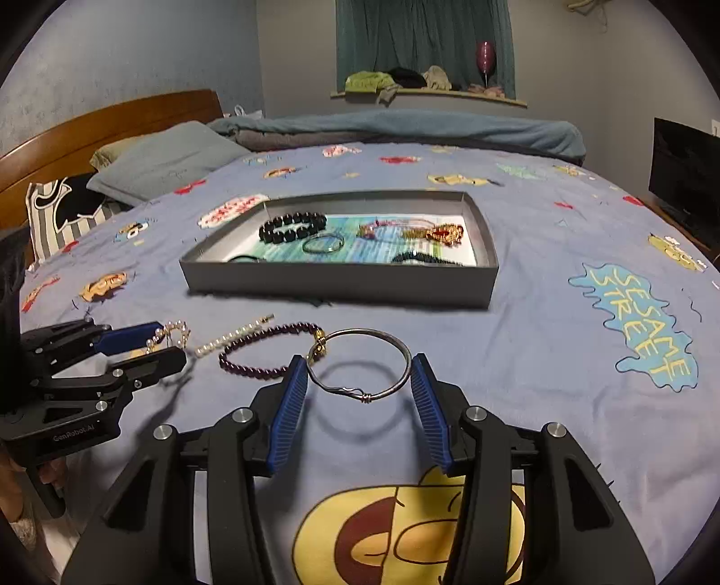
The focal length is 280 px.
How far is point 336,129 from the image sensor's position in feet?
3.487

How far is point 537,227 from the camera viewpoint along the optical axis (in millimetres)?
298

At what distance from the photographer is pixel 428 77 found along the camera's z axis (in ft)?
5.893

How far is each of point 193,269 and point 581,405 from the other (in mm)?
329

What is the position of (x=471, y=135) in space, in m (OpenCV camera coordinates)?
(0.468, -0.651, 0.924)

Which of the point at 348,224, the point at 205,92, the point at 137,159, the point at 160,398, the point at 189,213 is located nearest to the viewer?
the point at 160,398

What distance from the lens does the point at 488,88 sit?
5.665 ft

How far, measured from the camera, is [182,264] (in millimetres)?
243

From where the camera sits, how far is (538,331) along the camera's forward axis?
0.161 metres

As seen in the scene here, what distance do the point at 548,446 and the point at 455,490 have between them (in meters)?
0.063

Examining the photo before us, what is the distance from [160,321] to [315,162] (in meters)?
0.719

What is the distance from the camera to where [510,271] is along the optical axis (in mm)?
223

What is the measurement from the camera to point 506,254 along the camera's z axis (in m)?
0.246

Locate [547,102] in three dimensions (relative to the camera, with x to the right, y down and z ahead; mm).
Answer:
(1551, -1558, 1422)

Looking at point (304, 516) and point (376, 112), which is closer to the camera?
point (304, 516)

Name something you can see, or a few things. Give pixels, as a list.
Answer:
- wooden headboard [113,122]
- thin silver wire bangle [360,365]

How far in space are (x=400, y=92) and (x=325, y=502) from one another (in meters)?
2.447

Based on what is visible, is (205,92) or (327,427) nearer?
(327,427)
